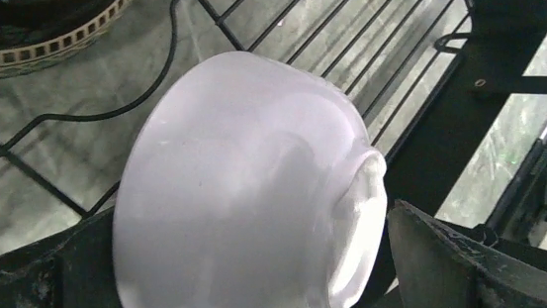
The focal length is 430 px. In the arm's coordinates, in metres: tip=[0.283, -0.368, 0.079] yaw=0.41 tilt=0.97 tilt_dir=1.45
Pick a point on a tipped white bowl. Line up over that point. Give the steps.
Tipped white bowl: pixel (247, 164)
Spot straight below the gripper: (267, 206)
Gap right in the image: about -0.028 m
Gap up in the image: about 0.020 m
Image right, in the arm's axes = (cos(yaw), sin(yaw)) = (cos(0.41), sin(0.41)) = (0.917, 0.399)
Image up, in the arm's axes = (-sin(yaw), cos(yaw)) = (-0.399, 0.917)
Move = gap right * image right + gap up * image up = -0.028 * (0.917, 0.399) + 0.020 * (-0.399, 0.917) = (-0.034, 0.007) m
Target = tip + move = (0.283, -0.368) + (-0.034, 0.007) = (0.249, -0.361) m
Distance to move = sqrt((-0.034)^2 + 0.007^2) = 0.035 m
Lined up already (within 0.02 m)? 0.035 >= 0.02, so no
